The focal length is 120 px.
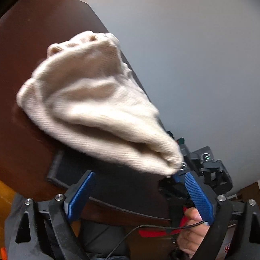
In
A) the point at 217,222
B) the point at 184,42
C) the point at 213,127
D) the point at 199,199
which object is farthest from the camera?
the point at 213,127

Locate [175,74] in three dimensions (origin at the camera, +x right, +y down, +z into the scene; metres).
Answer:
(0.213, -0.272, 0.526)

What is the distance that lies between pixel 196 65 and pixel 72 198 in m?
0.652

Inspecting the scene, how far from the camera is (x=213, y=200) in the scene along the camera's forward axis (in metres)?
0.062

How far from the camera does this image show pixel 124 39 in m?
0.437

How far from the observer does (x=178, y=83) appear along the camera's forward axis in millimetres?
555

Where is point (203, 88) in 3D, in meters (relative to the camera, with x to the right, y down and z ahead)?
(0.390, -0.229, 0.552)

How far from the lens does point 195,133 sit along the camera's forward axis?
757mm

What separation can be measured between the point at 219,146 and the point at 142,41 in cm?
95.3

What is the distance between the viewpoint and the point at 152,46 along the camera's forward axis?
44.7 cm

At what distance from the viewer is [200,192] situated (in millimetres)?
77

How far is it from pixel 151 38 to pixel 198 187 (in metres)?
0.562

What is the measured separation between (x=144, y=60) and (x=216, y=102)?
0.481 meters

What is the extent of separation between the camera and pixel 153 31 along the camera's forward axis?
39.6 centimetres

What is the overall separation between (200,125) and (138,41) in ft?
2.034

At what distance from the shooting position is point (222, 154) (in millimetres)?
887

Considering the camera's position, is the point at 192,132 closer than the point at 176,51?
No

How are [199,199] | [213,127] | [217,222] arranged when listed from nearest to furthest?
[217,222] → [199,199] → [213,127]

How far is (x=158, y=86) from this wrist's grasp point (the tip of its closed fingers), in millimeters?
536

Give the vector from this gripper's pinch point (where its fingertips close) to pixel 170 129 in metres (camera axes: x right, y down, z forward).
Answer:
(0.246, -0.044, 0.622)

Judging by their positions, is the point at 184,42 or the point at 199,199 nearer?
the point at 199,199

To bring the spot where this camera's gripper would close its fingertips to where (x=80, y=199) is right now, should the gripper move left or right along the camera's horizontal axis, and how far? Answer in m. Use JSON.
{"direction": "left", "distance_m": 0.049}

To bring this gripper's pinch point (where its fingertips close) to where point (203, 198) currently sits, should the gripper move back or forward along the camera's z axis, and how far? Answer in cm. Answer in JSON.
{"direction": "back", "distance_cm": 5.9}

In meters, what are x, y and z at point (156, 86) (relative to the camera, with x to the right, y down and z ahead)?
(0.128, -0.217, 0.580)

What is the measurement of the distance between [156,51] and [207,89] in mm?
345

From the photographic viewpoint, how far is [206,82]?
1.725 ft

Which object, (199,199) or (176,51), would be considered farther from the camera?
(176,51)
